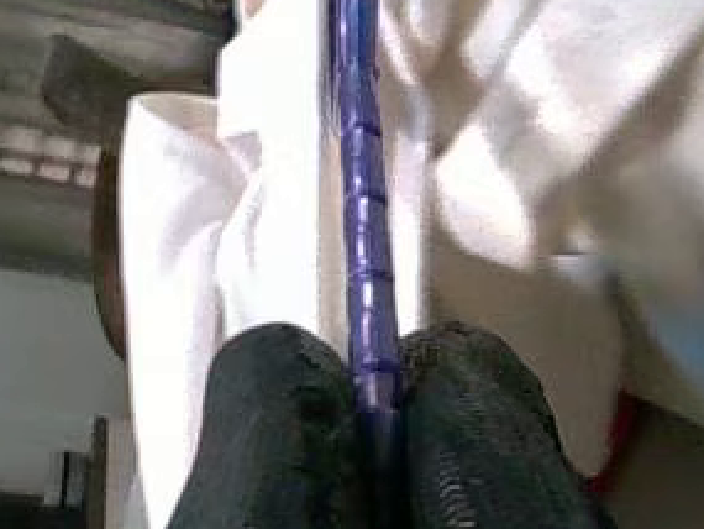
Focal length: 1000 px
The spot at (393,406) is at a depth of 8.5 centimetres.
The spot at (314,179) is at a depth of 13.4 centimetres.
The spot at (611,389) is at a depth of 16.6 centimetres.
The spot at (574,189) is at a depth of 12.7 centimetres.
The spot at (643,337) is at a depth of 14.4 centimetres.
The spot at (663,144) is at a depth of 11.9 centimetres.
